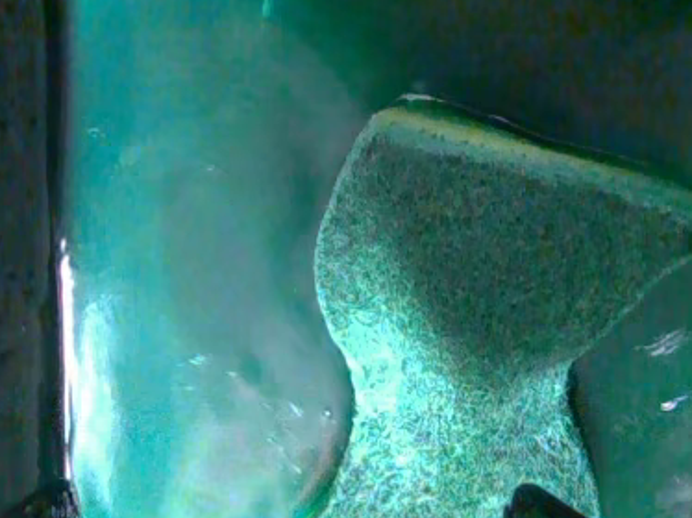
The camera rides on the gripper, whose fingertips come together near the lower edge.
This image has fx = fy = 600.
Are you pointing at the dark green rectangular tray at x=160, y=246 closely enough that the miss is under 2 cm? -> no
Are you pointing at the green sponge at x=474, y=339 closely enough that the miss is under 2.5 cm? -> no
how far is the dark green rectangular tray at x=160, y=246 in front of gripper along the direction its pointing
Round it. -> ~8 cm
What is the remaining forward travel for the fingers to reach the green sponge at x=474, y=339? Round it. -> ~3 cm
